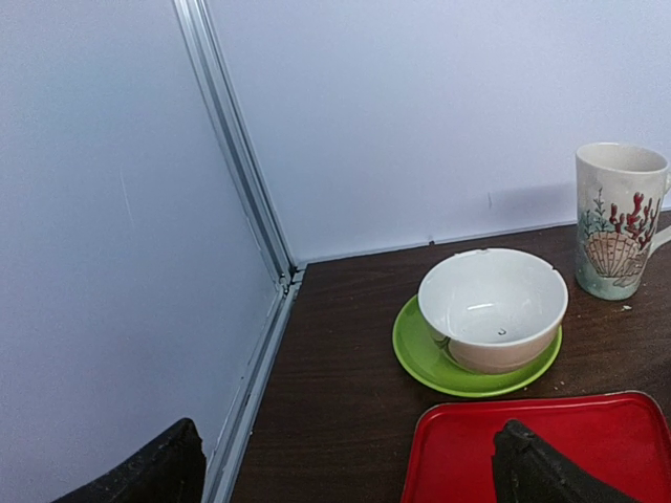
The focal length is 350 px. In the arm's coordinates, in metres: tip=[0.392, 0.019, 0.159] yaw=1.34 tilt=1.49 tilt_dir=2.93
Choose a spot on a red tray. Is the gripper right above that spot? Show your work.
Red tray: at (615, 437)
Going straight down, the gripper lands: below the picture
Offset right in the picture ≈ 0.158 m
Offset up in the picture ≈ 0.040 m
Picture right, in the arm's axes = (cos(yaw), sin(yaw)) = (cos(1.34), sin(1.34)) = (0.229, 0.973)
Picture up, in the arm's axes = (-sin(yaw), cos(yaw)) = (-0.973, 0.229)
Move = offset right · picture right + offset up · picture up = 0.158 · (0.229, 0.973) + 0.040 · (-0.973, 0.229) = (-0.003, 0.163) m
Target = tip + move = (0.392, 0.019) + (-0.003, 0.163) = (0.389, 0.182) m
Distance to move = √((-0.003)² + 0.163²) = 0.163 m
Lined up (within 0.02 m)? 0.163 ≥ 0.02, so no
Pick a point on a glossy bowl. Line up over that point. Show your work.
Glossy bowl: at (495, 303)
Going straight down, the gripper lands: below the picture
Offset right in the picture ≈ 0.107 m
Offset up in the picture ≈ 0.186 m
Picture right, in the arm's axes = (cos(yaw), sin(yaw)) = (cos(1.34), sin(1.34)) = (0.229, 0.973)
Picture up, in the arm's axes = (-sin(yaw), cos(yaw)) = (-0.973, 0.229)
Move = offset right · picture right + offset up · picture up = 0.107 · (0.229, 0.973) + 0.186 · (-0.973, 0.229) = (-0.156, 0.147) m
Target = tip + move = (0.392, 0.019) + (-0.156, 0.147) = (0.236, 0.166) m
Distance to move = √((-0.156)² + 0.147²) = 0.214 m
Lined up to begin with (within 0.02 m)? 0.214 ≥ 0.02, so no
